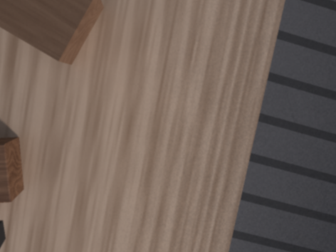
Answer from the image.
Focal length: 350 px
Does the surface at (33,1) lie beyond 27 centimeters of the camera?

no

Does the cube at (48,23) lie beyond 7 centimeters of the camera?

yes

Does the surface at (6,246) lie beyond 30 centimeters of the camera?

no

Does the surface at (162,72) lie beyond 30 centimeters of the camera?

no

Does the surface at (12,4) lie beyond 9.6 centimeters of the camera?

yes

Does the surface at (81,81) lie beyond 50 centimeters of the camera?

no

